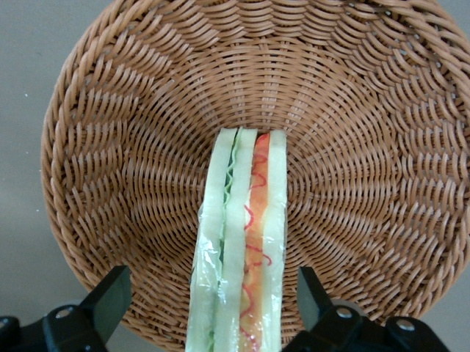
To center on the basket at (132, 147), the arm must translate left.
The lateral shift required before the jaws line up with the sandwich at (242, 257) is 1.5 cm right.
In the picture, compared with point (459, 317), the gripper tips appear higher.
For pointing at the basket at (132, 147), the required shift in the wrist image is up.
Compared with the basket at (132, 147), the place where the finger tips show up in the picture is lower.
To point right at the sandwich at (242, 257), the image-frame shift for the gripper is up.
